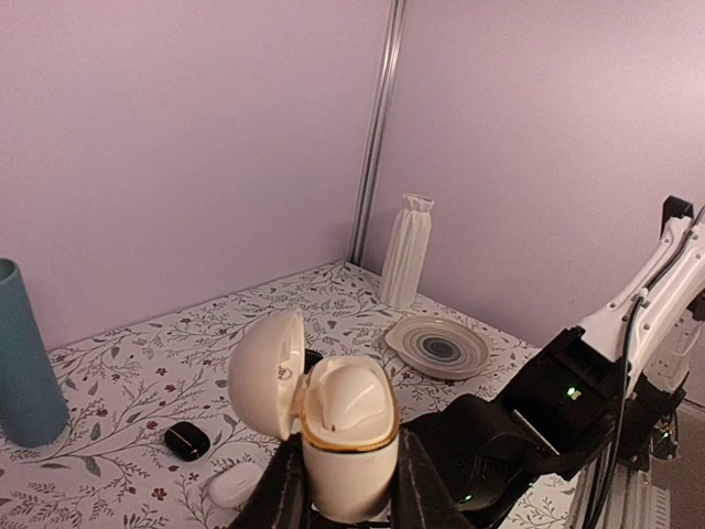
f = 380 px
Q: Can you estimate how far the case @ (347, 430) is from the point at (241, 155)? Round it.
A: The case @ (347, 430) lies at a distance from the point at (241, 155) of about 66 cm.
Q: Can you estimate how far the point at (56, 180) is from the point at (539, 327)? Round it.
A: The point at (56, 180) lies at a distance from the point at (539, 327) of about 95 cm.
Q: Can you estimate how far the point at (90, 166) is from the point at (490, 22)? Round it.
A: The point at (90, 166) lies at a distance from the point at (490, 22) of about 83 cm.
